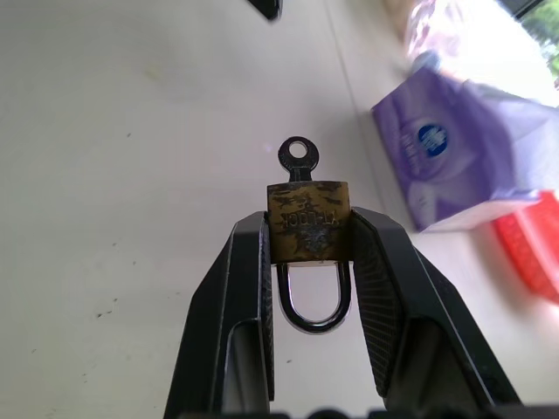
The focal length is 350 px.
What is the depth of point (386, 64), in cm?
36.0
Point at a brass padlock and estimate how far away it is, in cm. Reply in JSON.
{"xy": [309, 211], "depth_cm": 9.5}
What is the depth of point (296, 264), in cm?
9.6
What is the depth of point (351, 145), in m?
0.27
